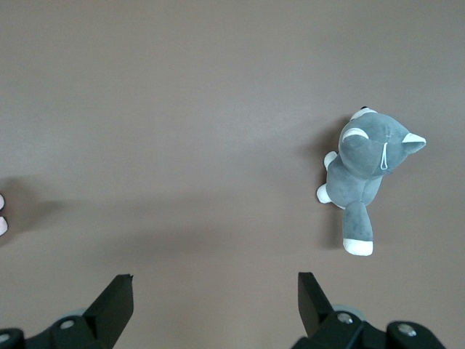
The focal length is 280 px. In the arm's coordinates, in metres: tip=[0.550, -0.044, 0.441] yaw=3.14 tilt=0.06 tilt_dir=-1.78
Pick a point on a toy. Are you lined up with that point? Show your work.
Toy: at (375, 143)
Where the gripper would land: (224, 191)
Gap right in the image ~ 0.252 m
Gap up in the image ~ 0.092 m
Image right, in the arm's axes = (cos(yaw), sin(yaw)) = (cos(3.14), sin(3.14)) = (-1.000, 0.002)
Image up, in the arm's axes = (-sin(yaw), cos(yaw)) = (-0.002, -1.000)
Move = gap right * image right + gap up * image up = 0.252 * (-1.000, 0.002) + 0.092 * (-0.002, -1.000) = (-0.252, -0.091) m
Target = tip + move = (0.550, -0.044) + (-0.252, -0.091) = (0.298, -0.135) m
Distance to move = sqrt((-0.252)**2 + (-0.091)**2) = 0.268 m
Lined up (within 0.02 m)? 0.268 >= 0.02, so no
